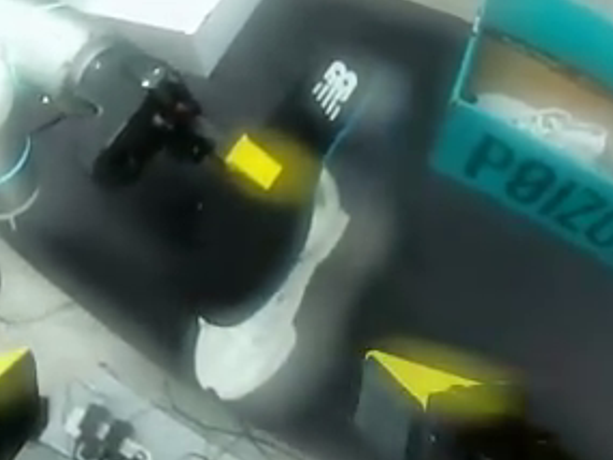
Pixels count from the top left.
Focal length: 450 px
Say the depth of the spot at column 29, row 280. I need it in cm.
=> It's 138.0 cm away.
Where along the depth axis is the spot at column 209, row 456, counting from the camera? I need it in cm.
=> Looks like 109.6 cm.
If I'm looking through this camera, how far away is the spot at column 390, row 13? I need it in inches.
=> Estimated at 28.3 in.
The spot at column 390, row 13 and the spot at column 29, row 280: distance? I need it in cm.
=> Just about 141.8 cm.
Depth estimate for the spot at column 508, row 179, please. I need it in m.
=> Depth: 0.542 m.
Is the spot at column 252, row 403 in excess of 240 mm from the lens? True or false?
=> True.
